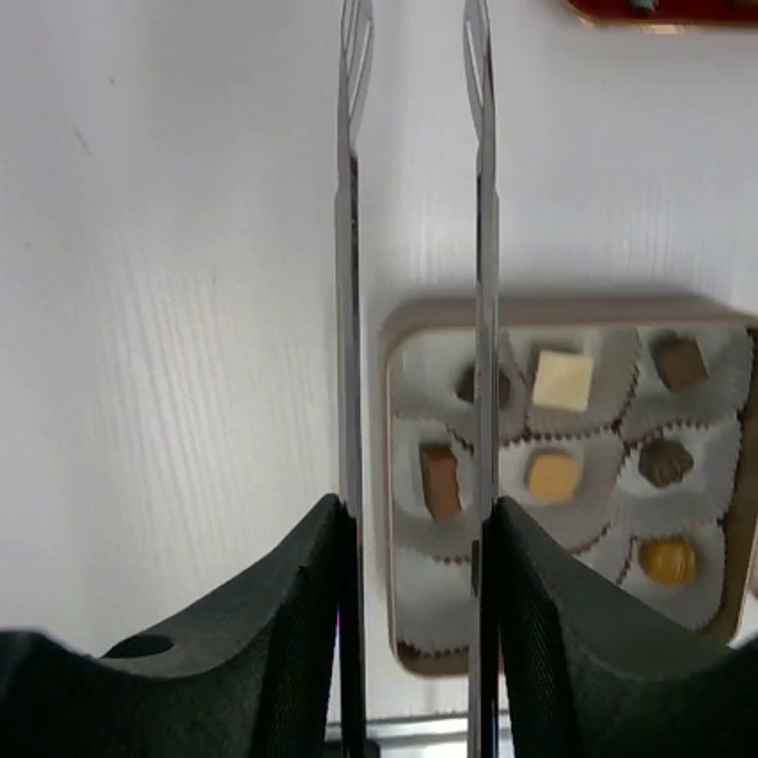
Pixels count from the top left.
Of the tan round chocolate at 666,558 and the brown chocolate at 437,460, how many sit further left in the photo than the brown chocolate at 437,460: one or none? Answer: none
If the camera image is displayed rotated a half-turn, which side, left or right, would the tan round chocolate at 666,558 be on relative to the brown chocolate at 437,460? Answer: left
